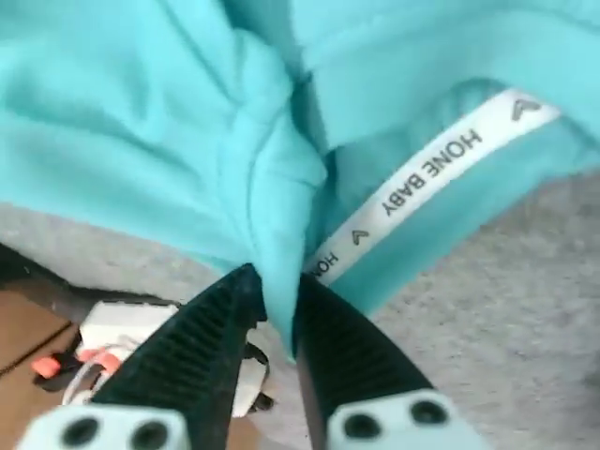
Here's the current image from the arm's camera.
What's the extra depth of the spot at pixel 115,346 beyond the spot at pixel 235,290? Answer in a sentence.
=> From the camera, the spot at pixel 115,346 is more distant than the spot at pixel 235,290 by 9 cm.
what is distance of the spot at pixel 551,393 to the camera
Tell me briefly.
=> The depth of the spot at pixel 551,393 is 19 cm.
closer to camera: the spot at pixel 475,376 or the spot at pixel 223,316? Answer in a sentence.
=> Comparing how far the spot at pixel 475,376 and the spot at pixel 223,316 are from the camera, the nearer is the spot at pixel 223,316.
What is the depth value of the neck label at 422,179? Answer in a sentence.
=> Relative to the camera, the neck label at 422,179 sits at a depth of 11 cm.
